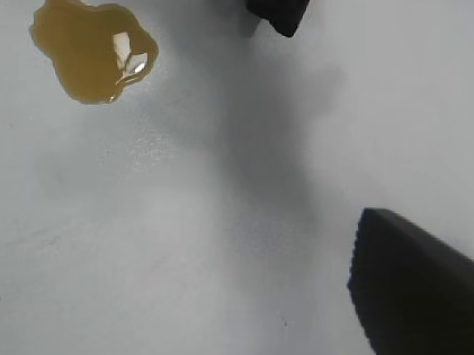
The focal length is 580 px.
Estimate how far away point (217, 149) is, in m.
0.353
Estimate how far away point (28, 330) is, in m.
0.320
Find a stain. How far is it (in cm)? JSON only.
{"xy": [99, 47], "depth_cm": 31.0}
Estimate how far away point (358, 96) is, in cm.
40.7
